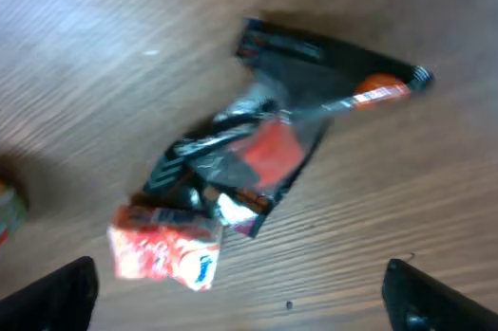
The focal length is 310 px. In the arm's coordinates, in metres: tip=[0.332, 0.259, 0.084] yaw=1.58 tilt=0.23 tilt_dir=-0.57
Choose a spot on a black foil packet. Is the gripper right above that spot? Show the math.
Black foil packet: at (227, 170)
Spot straight below the gripper: (259, 146)
Offset right in the image: about -0.016 m
Offset up in the image: about -0.019 m
Image right, in the arm's axes = (cos(yaw), sin(yaw)) = (cos(1.58), sin(1.58)) = (-0.009, 1.000)
Image up, in the arm's axes = (-sin(yaw), cos(yaw)) = (-1.000, -0.009)
Move = offset right * image right + offset up * image up = -0.016 * (-0.009, 1.000) + (-0.019) * (-1.000, -0.009) = (0.019, -0.016) m
Target = tip + move = (0.332, 0.259) + (0.019, -0.016) = (0.351, 0.243) m
Distance to move = sqrt(0.019^2 + (-0.016)^2) = 0.025 m
Lined up (within 0.02 m)? 0.025 >= 0.02, so no
